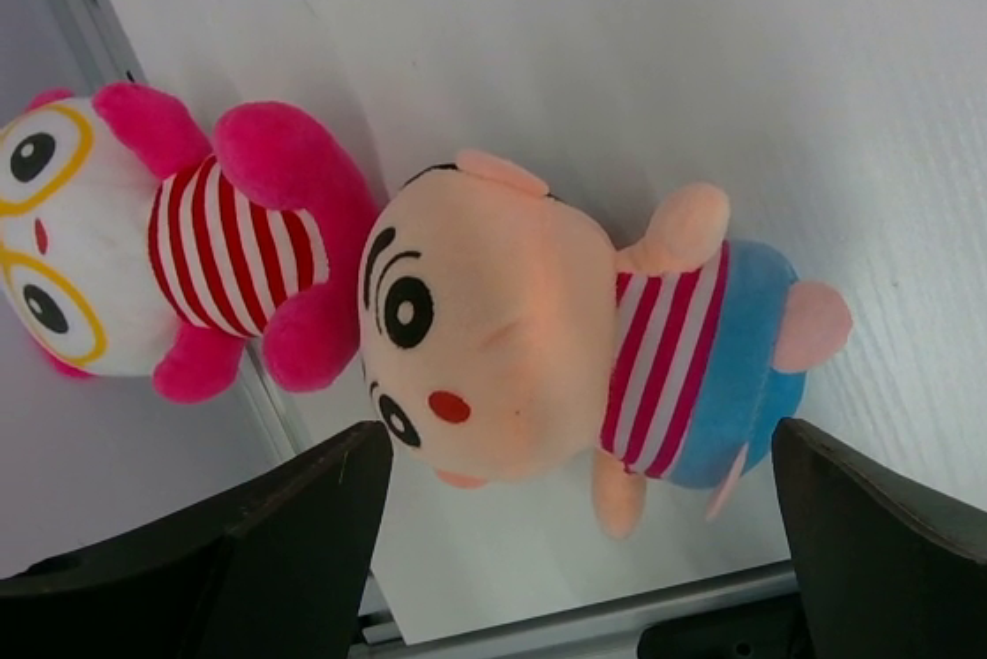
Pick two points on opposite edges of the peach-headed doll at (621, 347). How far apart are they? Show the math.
True size: about 15.2 cm
Endpoints: (362, 267), (798, 402)
Size in pixels = sqrt((798 - 362)^2 + (402 - 267)^2) = 456 px
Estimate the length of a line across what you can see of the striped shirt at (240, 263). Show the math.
True size: about 6.6 cm
Endpoints: (151, 209), (291, 295)
Size in pixels = sqrt((291 - 151)^2 + (295 - 209)^2) = 164 px
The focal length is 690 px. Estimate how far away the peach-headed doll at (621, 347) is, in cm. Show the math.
Distance from the camera = focal length * true size / size in pixels = 690 * 15.2 / 456 = 23.0 cm
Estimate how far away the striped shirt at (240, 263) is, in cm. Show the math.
Distance from the camera = focal length * true size / size in pixels = 690 * 6.6 / 164 = 27.8 cm
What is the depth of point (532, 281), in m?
0.211
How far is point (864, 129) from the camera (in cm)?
25.5
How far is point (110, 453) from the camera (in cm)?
34.5
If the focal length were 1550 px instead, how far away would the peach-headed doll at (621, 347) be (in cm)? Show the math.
Distance from the camera = focal length * true size / size in pixels = 1550 * 15.2 / 456 = 51.7 cm
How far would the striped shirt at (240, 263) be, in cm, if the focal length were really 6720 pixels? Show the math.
Distance from the camera = focal length * true size / size in pixels = 6720 * 6.6 / 164 = 270.4 cm
